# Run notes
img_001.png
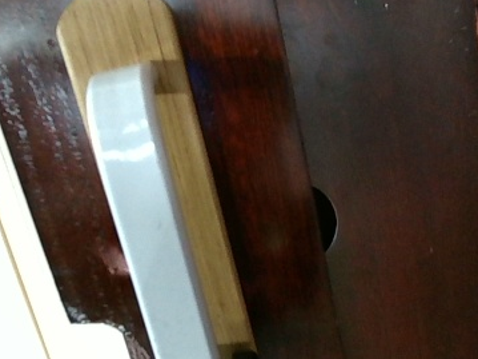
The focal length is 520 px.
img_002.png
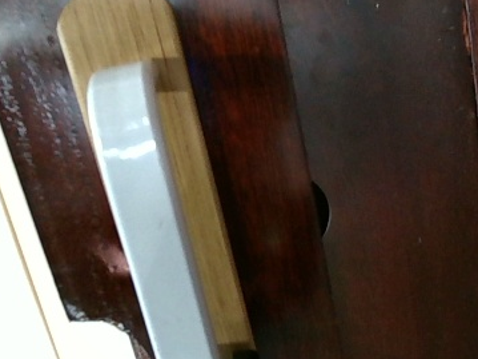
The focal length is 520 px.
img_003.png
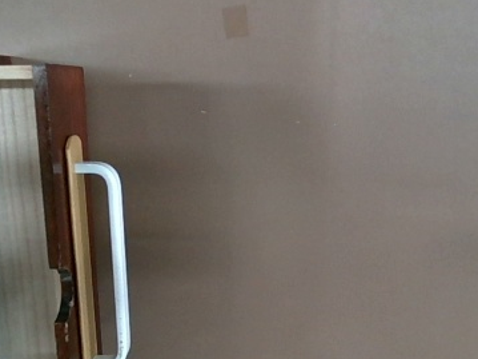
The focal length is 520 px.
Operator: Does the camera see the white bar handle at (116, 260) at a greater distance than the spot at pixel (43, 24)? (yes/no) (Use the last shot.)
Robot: no
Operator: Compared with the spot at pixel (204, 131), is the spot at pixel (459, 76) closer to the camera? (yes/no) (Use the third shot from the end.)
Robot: no
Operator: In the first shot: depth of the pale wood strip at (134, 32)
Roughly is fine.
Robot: 12 cm
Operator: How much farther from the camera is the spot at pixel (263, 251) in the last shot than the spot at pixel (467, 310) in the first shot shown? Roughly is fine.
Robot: 30 cm
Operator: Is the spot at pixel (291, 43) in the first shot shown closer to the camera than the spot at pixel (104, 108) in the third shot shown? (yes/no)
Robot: yes
